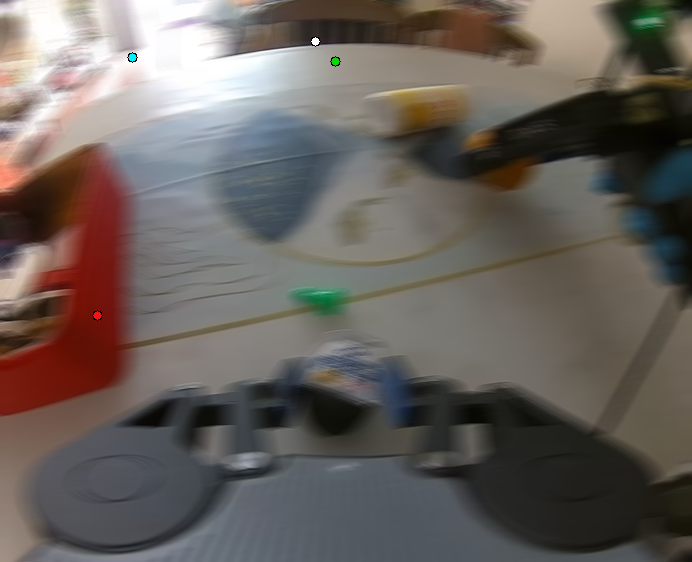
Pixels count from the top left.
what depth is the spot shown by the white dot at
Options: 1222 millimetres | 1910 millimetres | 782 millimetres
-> 782 millimetres
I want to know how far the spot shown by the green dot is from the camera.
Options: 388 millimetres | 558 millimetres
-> 388 millimetres
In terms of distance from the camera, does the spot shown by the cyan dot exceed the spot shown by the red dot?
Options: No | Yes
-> Yes
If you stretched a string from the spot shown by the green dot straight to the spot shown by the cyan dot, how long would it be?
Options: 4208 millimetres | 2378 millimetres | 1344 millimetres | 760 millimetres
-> 4208 millimetres
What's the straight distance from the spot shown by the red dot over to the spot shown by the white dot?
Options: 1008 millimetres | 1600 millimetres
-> 1008 millimetres
